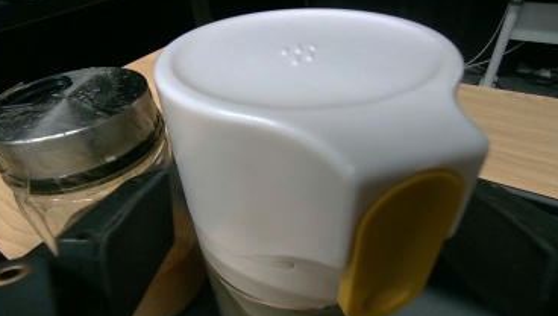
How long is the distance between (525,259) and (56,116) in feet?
0.437

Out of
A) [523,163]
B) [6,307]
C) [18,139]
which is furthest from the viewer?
[523,163]

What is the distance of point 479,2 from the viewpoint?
1.418 metres

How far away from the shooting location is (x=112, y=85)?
124 millimetres

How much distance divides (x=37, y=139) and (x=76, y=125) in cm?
1.2

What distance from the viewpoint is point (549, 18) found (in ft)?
3.971

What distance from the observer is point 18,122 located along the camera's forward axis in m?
0.107

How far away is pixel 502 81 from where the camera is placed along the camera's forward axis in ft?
4.786

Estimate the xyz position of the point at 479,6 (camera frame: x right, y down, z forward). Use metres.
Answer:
(0.861, -0.646, 1.424)

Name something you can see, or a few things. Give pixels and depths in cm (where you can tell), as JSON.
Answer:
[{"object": "white lid", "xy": [311, 134]}, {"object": "shiny metal lid", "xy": [68, 125], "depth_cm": 10.2}]

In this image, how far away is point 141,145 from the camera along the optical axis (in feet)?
0.384

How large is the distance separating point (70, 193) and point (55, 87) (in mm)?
47

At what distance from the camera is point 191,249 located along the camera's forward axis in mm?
153

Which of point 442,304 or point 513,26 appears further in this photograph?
point 513,26

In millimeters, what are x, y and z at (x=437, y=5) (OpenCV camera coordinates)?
(755, -726, 1585)

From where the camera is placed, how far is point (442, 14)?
1583mm

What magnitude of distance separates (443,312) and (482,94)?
23.1 cm
